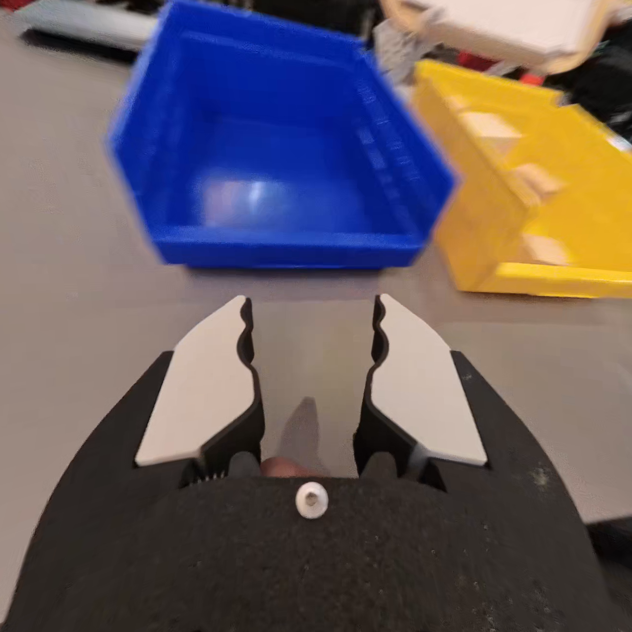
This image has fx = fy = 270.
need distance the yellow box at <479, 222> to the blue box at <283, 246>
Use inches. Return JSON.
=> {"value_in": 7.0}
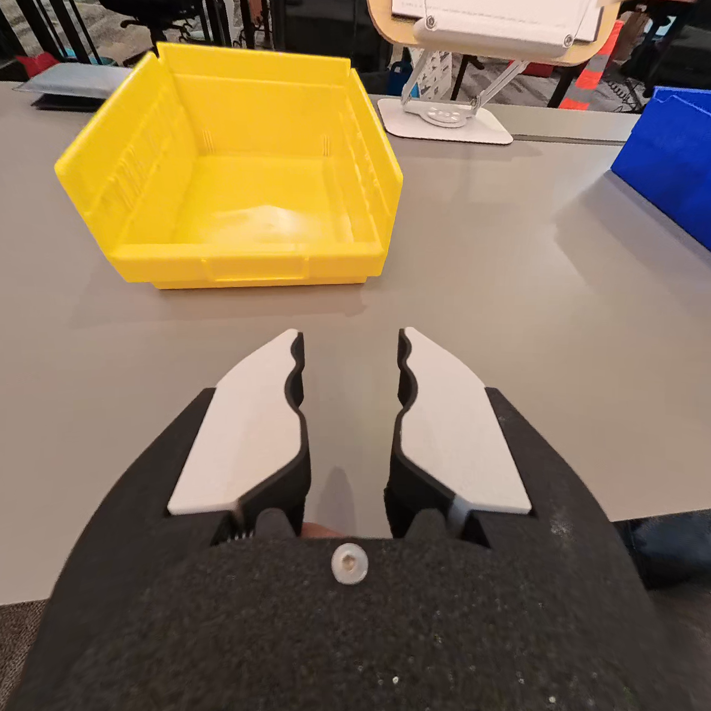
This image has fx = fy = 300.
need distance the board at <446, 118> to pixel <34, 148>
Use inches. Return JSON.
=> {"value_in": 23.9}
